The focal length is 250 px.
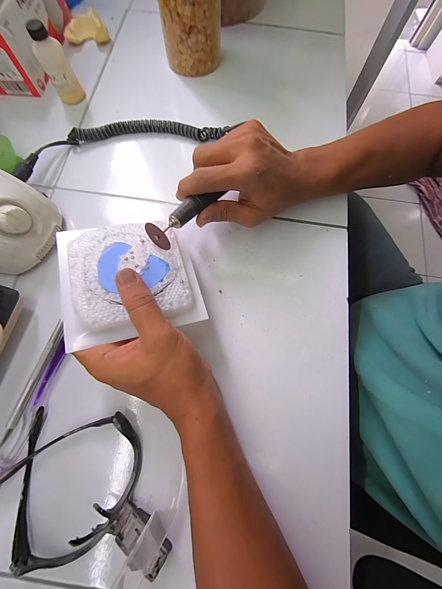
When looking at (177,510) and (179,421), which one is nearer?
(179,421)

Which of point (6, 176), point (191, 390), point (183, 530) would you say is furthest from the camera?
point (6, 176)

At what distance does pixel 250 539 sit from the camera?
0.578 feet

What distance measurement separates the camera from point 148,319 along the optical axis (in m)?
0.20

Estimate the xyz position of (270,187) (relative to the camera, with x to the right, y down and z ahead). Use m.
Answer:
(0.051, -0.111, 0.254)

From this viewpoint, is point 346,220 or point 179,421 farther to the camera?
point 346,220

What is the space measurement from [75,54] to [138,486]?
649 millimetres

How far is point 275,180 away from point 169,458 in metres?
0.30

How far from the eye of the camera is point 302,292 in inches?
11.76

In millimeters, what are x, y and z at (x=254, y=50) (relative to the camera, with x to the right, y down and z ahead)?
(58, -428, 429)

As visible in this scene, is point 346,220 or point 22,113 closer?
point 346,220

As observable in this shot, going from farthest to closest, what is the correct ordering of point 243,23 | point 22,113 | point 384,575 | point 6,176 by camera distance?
point 243,23
point 22,113
point 384,575
point 6,176

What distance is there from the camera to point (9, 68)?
34.8cm

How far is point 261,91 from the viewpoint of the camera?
0.41 metres

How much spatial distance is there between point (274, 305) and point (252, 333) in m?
0.04

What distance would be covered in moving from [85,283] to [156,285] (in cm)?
6.2

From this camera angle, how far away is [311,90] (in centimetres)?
42.4

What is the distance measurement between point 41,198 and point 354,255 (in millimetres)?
602

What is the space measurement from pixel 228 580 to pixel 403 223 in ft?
6.88

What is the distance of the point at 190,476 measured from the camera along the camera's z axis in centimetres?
19.6

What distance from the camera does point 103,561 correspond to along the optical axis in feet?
0.73

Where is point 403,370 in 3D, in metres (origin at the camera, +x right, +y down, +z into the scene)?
(0.182, 0.076, 0.245)

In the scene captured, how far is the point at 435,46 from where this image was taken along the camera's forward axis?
1.60 m
